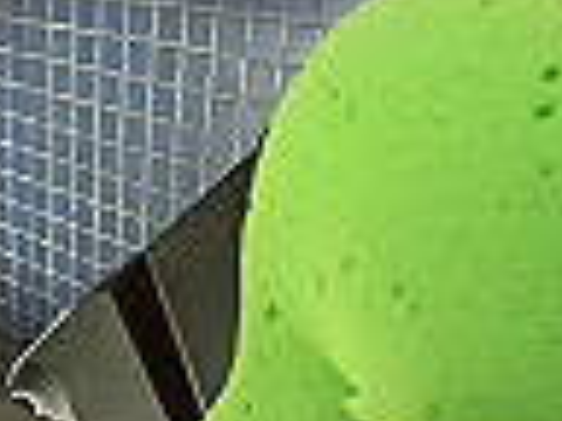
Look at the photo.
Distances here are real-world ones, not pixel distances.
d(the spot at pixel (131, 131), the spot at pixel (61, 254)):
0.293 m
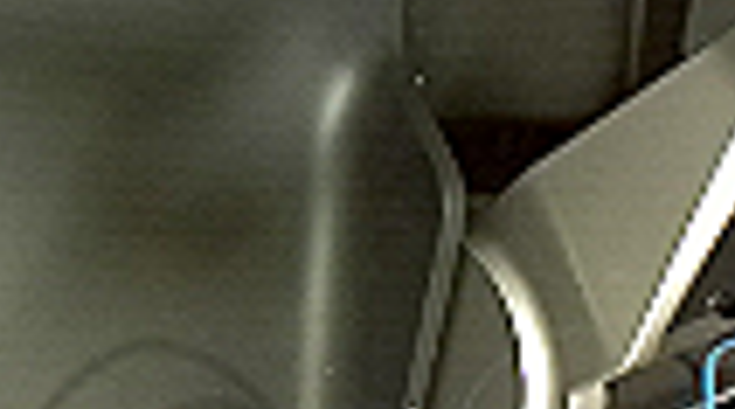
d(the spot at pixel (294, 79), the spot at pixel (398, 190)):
0.056 m
